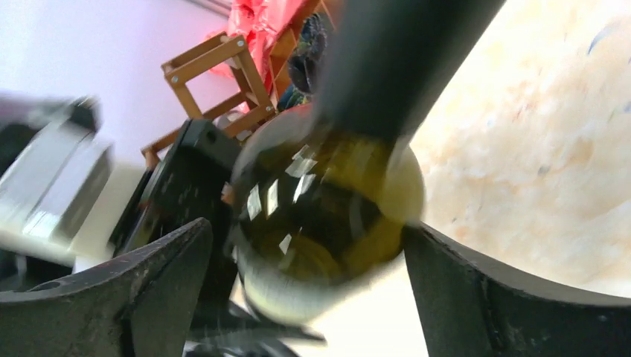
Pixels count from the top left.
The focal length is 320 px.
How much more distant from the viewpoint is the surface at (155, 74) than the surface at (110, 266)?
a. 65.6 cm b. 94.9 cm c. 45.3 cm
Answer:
a
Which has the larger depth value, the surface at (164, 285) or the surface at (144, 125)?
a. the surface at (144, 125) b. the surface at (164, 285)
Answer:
a
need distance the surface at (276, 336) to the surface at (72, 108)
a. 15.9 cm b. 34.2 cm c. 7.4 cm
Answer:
a
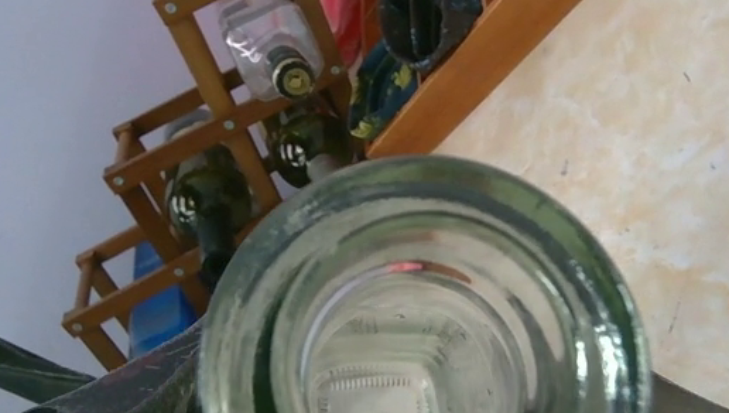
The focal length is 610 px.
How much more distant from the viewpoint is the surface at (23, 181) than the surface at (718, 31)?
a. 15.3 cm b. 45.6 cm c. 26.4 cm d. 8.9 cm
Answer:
b
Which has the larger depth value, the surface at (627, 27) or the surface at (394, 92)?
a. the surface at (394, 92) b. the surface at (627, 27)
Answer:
a
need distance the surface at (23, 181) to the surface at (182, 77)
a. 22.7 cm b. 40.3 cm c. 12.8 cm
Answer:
a
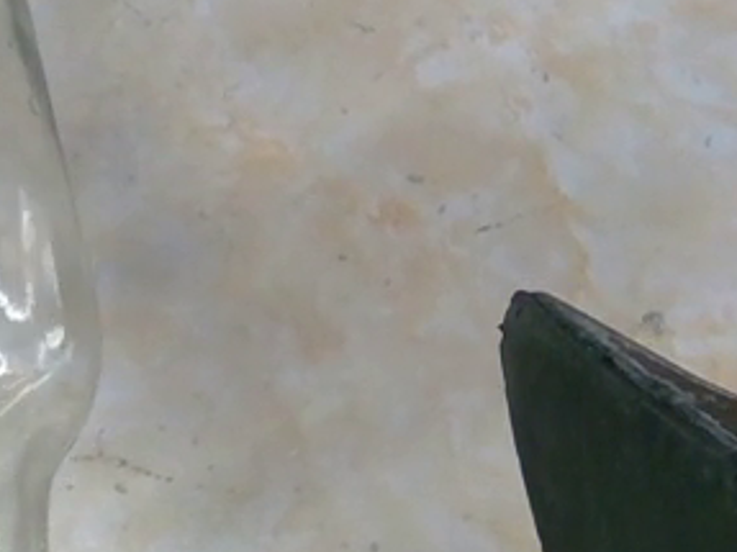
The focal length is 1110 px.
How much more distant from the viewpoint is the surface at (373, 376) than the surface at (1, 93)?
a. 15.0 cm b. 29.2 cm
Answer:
a
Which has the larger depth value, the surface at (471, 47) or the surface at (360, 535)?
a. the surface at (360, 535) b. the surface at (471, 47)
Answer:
b
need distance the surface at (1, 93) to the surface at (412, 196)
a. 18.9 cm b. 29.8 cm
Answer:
a
